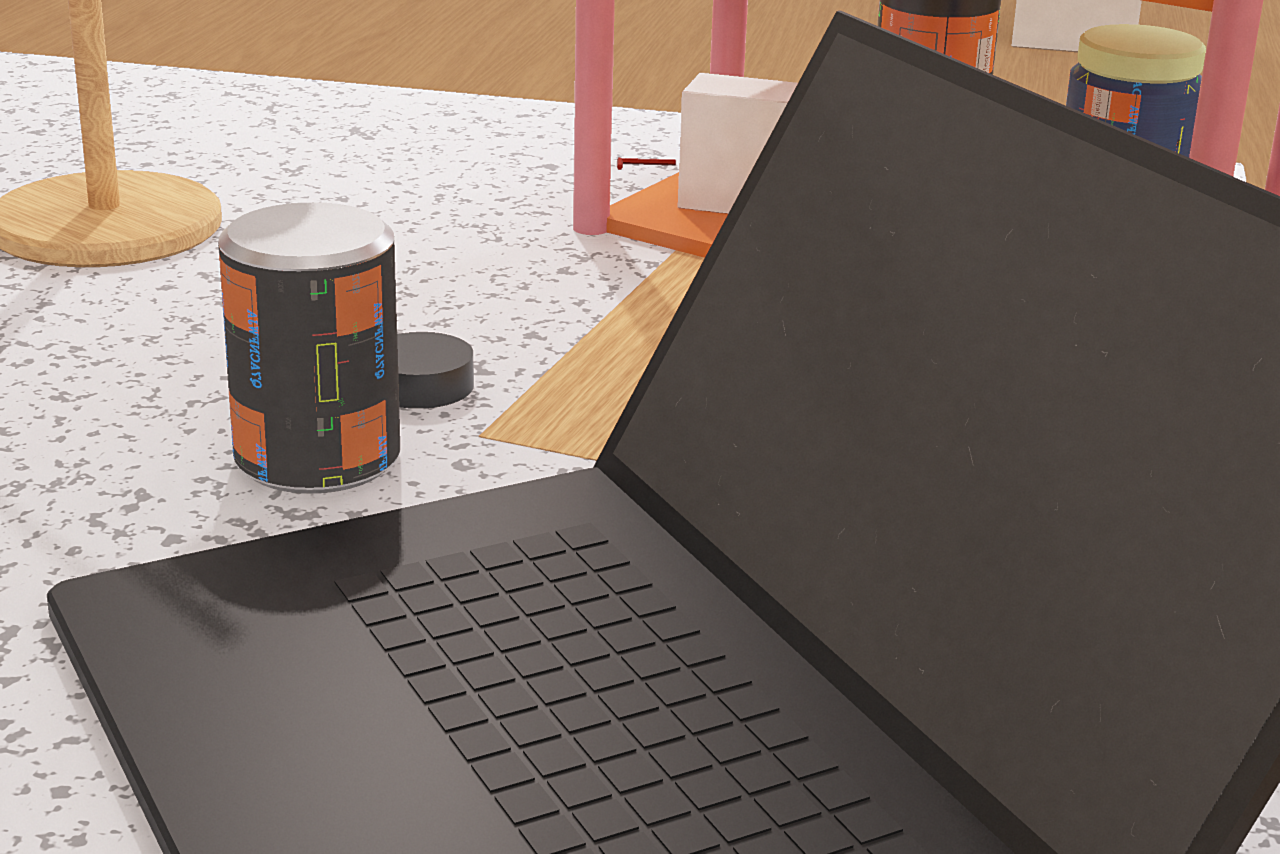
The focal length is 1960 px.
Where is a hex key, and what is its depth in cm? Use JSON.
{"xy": [644, 162], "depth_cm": 126.6}
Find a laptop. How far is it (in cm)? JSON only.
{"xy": [797, 540], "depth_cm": 74.2}
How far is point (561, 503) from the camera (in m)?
0.824
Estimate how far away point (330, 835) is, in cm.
62.1
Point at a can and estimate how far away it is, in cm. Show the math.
Position in the image: (311, 345)
Edges: (305, 202), (314, 493)
Apparent span = sqrt((314 - 305)**2 + (493 - 202)**2) = 291 px
Real span ~ 12.7 cm
Depth = focal length * real span / apparent span = 1960 * 12.7 / 291 = 85.5 cm
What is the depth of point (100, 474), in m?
0.862
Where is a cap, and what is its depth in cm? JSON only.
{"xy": [433, 369], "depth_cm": 92.9}
